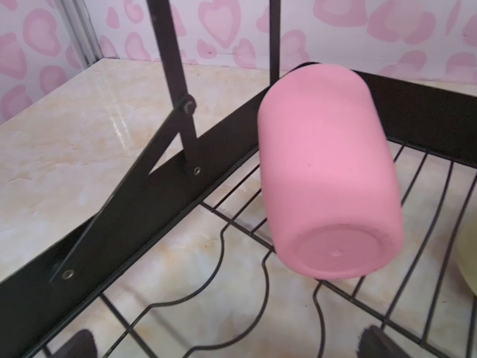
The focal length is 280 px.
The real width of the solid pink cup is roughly 6.5 cm.
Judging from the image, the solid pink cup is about 11.4 cm long.
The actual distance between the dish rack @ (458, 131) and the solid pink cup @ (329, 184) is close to 16.4 cm.
